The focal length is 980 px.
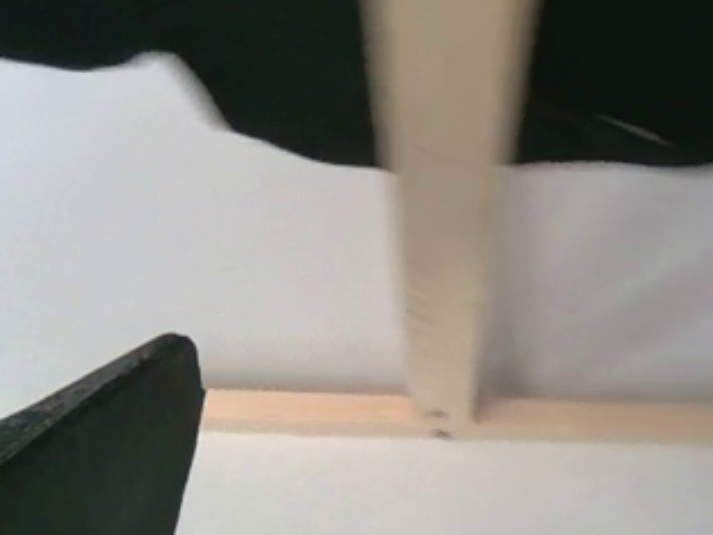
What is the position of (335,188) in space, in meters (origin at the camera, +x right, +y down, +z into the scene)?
(-0.008, -0.036, 0.448)

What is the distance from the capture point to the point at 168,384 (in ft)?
0.461

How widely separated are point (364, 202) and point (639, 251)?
126 mm

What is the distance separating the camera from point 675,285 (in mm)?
416

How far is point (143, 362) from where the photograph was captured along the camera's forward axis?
13.4 cm

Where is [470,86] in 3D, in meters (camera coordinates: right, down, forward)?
(0.020, -0.032, 0.168)

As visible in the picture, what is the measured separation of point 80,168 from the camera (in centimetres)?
46.0

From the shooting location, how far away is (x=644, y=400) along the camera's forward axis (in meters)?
0.398

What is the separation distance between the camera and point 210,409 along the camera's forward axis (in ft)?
1.346

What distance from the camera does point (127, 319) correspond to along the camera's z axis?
0.429 metres

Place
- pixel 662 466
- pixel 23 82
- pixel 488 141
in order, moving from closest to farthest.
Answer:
1. pixel 488 141
2. pixel 662 466
3. pixel 23 82

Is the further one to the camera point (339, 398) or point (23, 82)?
point (23, 82)

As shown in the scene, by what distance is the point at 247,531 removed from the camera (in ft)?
1.282

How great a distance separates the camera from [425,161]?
194mm

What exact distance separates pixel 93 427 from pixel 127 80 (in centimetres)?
38.4

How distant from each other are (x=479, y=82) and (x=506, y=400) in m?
0.254

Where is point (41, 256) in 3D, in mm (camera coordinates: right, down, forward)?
(-133, -5, 443)

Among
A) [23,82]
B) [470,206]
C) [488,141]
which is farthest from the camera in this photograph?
[23,82]

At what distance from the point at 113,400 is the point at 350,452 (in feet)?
0.937

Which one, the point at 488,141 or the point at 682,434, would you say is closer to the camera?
the point at 488,141

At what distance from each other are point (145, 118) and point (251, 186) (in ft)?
0.204

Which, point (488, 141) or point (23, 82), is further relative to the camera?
point (23, 82)
